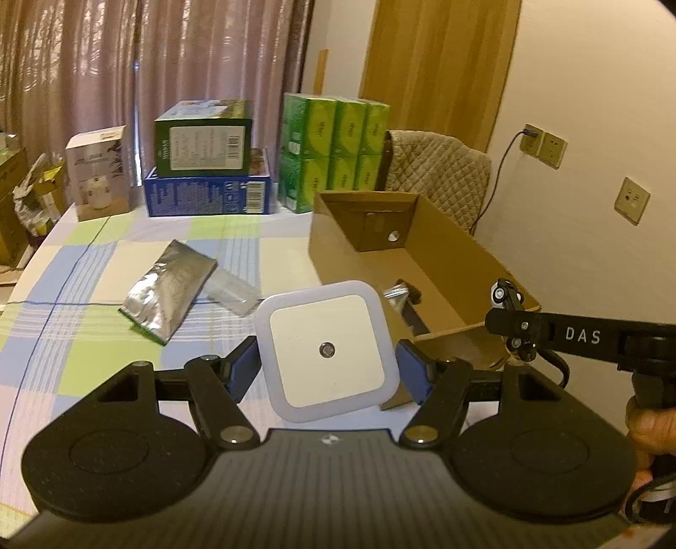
**Question:** I'm wondering how far the spot at pixel x=217, y=257 is from the spot at pixel x=118, y=43. Answer in inches.
**Answer:** 54.9

**Question:** Any idea how far the spot at pixel x=571, y=215 is from the silver foil pouch near x=169, y=286 (inches)?
**Answer:** 37.3

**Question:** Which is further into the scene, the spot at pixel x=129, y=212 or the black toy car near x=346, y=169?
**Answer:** No black toy car visible

**Question:** Find the white square night light and give the pixel.
**Answer:** x=327, y=351

**Question:** Give the pixel coordinates of a checked tablecloth.
**Answer:** x=84, y=270

